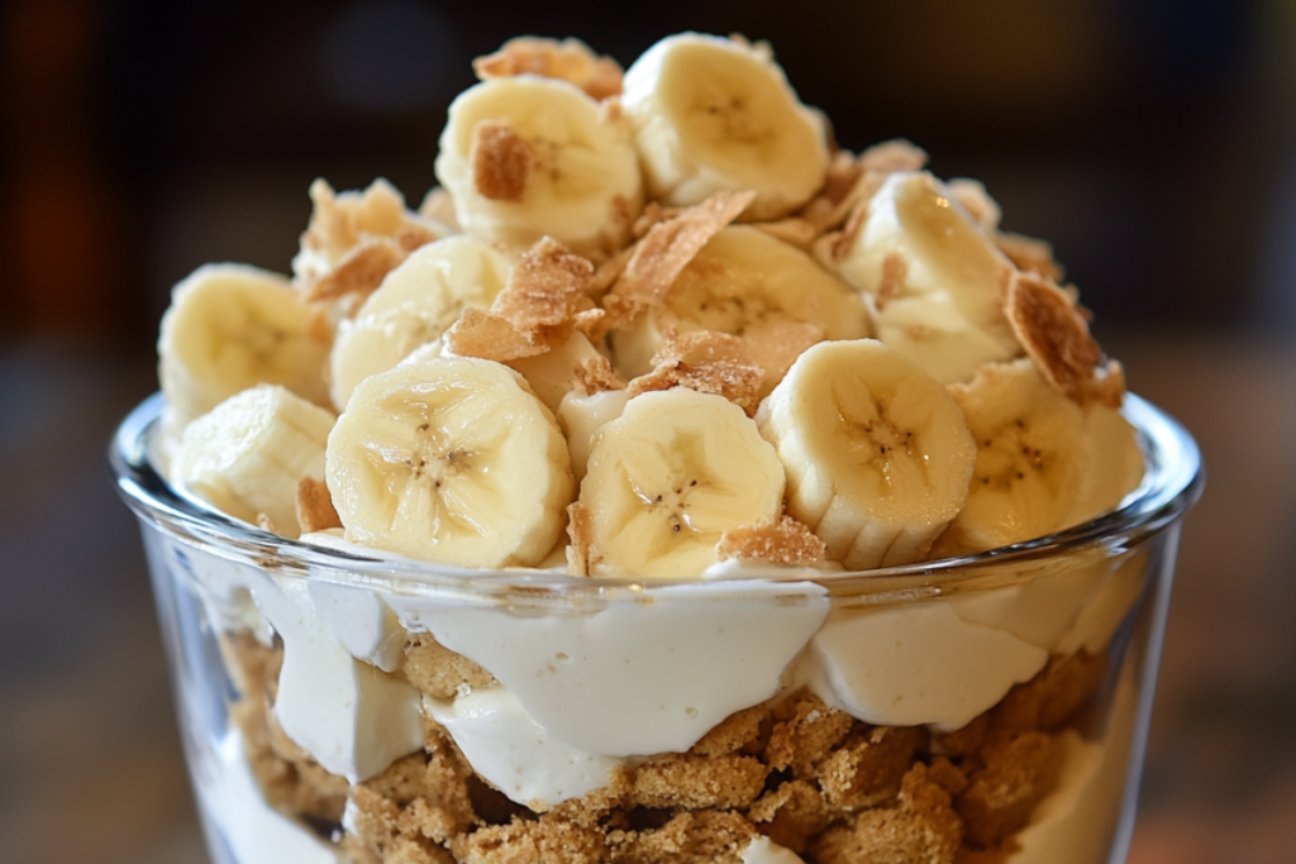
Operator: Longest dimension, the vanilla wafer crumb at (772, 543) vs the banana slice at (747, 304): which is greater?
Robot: the banana slice
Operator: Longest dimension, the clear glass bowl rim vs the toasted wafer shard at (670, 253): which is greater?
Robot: the clear glass bowl rim
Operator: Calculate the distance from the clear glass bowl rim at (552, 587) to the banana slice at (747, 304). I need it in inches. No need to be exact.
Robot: 3 inches
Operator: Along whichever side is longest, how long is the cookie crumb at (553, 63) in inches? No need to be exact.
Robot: 1 inch
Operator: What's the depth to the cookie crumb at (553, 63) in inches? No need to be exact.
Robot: 11 inches
